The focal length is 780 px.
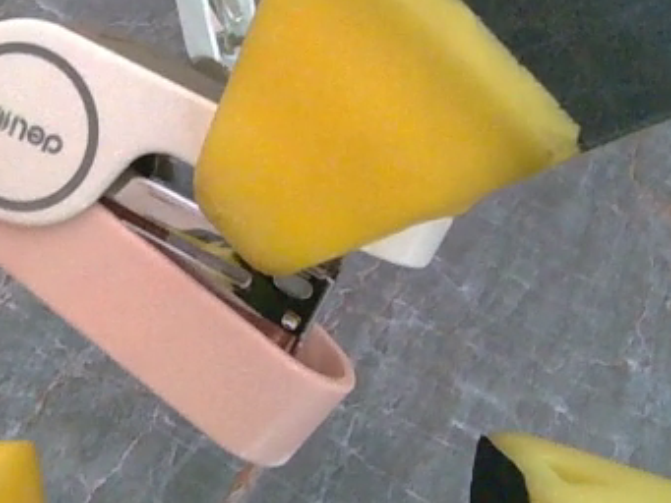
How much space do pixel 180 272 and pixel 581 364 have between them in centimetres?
19.6

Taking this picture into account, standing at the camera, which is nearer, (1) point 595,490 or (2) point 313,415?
(1) point 595,490

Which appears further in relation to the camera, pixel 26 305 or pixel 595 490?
pixel 26 305

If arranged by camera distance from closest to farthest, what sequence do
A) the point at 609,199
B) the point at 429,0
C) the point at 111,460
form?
the point at 429,0
the point at 111,460
the point at 609,199

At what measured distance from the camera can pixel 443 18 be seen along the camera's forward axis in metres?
0.071

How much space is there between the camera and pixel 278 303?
0.334 feet

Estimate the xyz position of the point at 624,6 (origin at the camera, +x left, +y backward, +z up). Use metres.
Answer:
(-0.024, -0.067, 0.021)

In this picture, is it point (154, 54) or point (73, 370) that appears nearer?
point (154, 54)

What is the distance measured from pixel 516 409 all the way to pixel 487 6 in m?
0.192

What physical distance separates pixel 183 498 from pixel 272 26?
0.503ft

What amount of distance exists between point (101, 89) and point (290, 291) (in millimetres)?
35

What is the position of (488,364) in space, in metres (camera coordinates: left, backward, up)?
(-0.047, -0.252, -0.035)

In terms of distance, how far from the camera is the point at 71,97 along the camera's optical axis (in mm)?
89

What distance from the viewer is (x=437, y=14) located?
0.233 ft

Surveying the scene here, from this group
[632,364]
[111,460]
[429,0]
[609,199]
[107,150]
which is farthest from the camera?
[609,199]

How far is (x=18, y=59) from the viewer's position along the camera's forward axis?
89mm

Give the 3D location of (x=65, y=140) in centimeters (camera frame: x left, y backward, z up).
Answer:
(3.3, -9.1, 1.4)

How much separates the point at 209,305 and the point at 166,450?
120 mm

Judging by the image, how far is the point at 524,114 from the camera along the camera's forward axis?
7.2 centimetres

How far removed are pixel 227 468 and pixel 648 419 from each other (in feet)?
0.446

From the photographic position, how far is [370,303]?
0.821 feet

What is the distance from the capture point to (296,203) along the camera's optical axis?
0.272ft

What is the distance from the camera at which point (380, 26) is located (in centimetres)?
7.2
